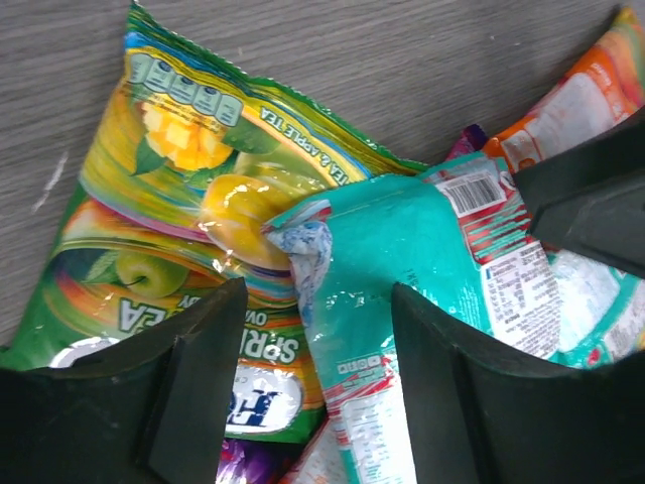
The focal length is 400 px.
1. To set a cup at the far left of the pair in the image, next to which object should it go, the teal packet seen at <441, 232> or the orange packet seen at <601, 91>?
the teal packet
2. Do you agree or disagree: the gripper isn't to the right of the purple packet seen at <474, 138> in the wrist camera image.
agree
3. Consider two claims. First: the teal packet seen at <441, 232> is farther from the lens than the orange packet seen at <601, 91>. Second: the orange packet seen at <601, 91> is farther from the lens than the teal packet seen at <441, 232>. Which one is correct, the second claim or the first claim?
the second claim
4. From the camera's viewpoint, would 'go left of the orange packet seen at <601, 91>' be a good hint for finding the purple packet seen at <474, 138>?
yes
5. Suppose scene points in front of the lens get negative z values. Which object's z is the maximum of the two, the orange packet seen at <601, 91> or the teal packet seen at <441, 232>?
the teal packet
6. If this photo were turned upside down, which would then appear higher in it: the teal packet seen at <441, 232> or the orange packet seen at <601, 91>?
the teal packet
